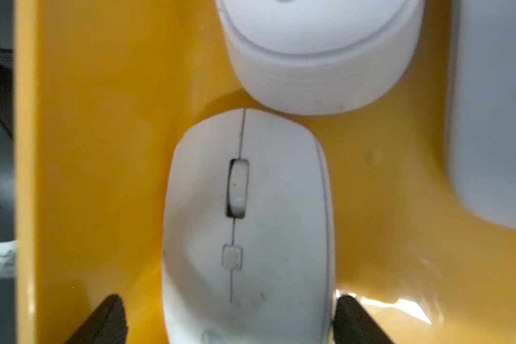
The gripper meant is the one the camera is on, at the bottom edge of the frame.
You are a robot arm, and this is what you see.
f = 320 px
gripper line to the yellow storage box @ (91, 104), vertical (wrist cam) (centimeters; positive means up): 5.8
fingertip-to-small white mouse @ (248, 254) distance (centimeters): 2.1
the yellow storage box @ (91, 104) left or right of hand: left
